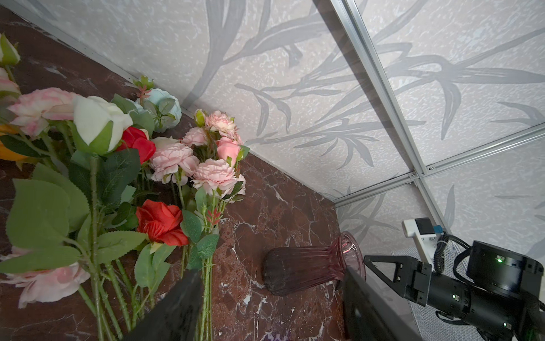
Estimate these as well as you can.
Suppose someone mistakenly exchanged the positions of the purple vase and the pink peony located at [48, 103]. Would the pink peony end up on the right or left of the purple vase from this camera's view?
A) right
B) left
A) right
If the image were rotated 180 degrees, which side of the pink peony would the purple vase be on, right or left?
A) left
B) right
A) left
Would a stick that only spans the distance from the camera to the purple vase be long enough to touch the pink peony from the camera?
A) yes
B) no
A) yes
